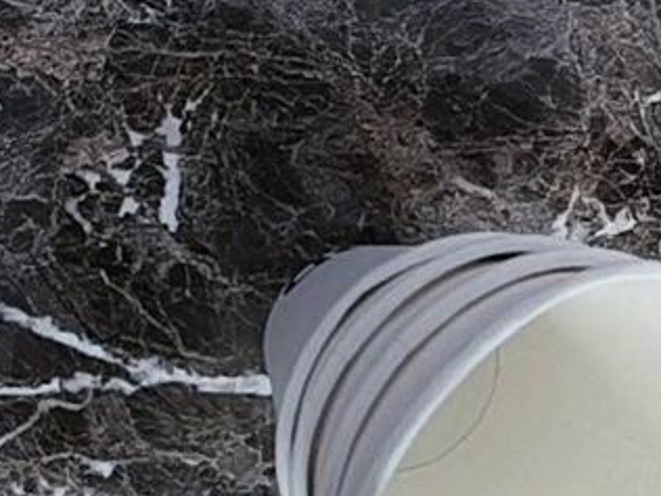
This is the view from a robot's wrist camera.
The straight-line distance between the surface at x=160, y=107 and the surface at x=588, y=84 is 166 millimeters.
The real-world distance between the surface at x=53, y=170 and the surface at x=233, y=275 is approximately 71 millimeters.
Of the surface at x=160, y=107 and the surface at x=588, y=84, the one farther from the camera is the surface at x=588, y=84.
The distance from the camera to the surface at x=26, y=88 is 222 millimeters.
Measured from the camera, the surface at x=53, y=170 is 227 millimeters away.
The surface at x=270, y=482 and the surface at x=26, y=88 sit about 164 millimeters from each other.
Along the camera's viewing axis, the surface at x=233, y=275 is 245 millimeters out.
